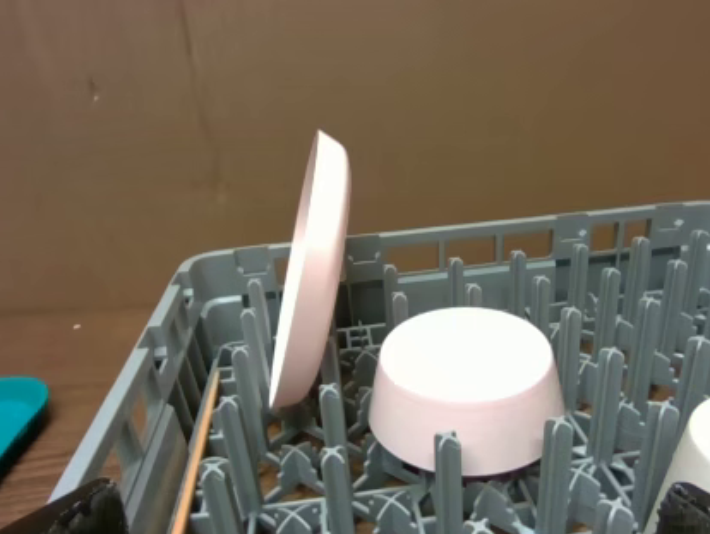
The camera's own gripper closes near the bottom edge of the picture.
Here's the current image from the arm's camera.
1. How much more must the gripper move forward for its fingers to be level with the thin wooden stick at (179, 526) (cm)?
15.4
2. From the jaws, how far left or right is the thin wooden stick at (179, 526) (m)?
0.117 to the left
